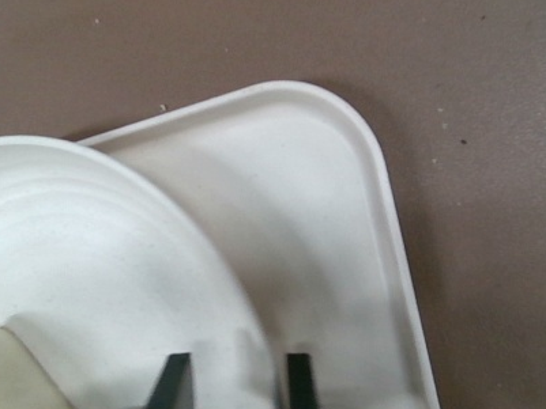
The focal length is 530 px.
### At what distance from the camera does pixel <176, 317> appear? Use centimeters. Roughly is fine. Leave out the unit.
18

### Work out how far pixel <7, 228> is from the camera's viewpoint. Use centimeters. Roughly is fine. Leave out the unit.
20

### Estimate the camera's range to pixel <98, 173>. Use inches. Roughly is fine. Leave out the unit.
7

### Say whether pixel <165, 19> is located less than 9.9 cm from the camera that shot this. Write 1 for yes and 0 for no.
0

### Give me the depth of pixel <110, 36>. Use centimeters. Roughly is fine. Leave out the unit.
20

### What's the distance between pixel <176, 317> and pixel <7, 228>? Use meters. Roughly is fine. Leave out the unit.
0.07

